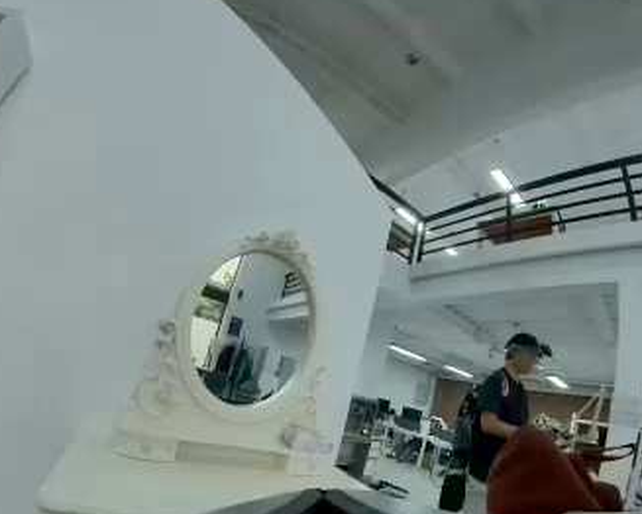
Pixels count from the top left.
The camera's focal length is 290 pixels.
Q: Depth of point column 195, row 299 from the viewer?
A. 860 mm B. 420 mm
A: A
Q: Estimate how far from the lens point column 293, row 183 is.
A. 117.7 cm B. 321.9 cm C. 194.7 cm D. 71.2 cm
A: A
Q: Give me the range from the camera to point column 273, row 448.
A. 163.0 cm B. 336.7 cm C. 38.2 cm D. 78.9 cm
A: D
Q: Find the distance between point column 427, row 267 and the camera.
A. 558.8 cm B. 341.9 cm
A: B
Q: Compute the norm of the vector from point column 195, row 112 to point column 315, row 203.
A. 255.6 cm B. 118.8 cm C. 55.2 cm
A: C
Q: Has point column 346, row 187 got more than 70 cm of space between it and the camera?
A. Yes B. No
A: A
